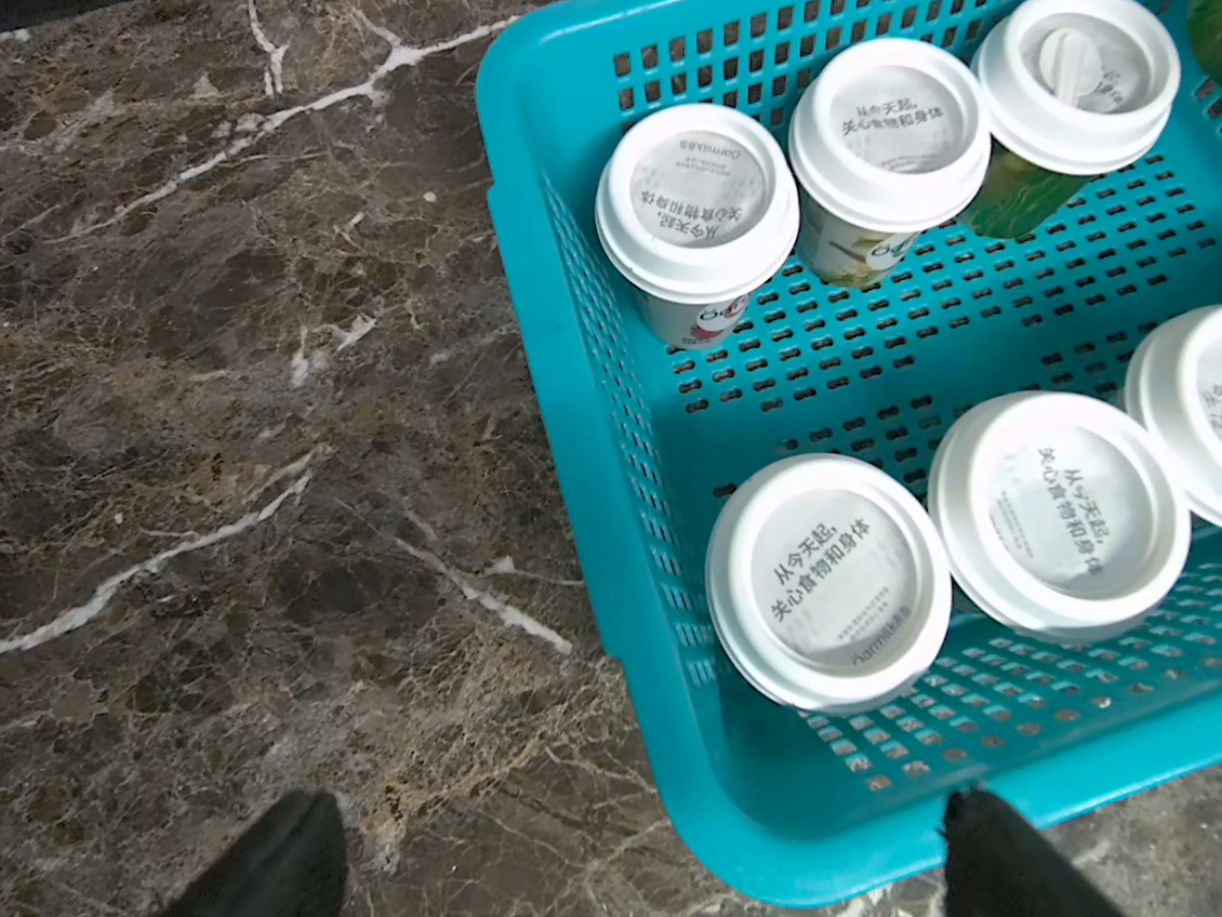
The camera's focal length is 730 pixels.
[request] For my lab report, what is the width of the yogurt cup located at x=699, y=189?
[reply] It measures about 69 mm.
